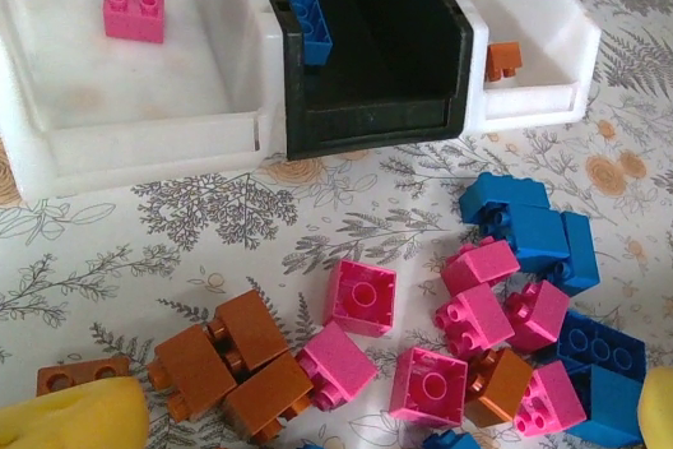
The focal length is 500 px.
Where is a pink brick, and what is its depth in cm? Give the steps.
Position in the image: (340, 369)
Opposite edges: (307, 344), (355, 395)
Size in the image = sqrt((355 - 307)^2 + (395 - 344)^2) = 70 px
True size: about 3.1 cm
Distance from the camera = focal length * true size / size in the image = 500 * 3.1 / 70 = 22.1 cm
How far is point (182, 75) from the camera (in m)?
0.298
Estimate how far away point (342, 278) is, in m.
0.258
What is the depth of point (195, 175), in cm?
24.8
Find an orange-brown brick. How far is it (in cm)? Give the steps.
Position in the image: (499, 374)
Opposite edges: (494, 424), (503, 349)
Size in the image = sqrt((503 - 494)^2 + (424 - 349)^2) = 76 px
True size: about 3.7 cm
Distance from the camera = focal length * true size / size in the image = 500 * 3.7 / 76 = 24.3 cm
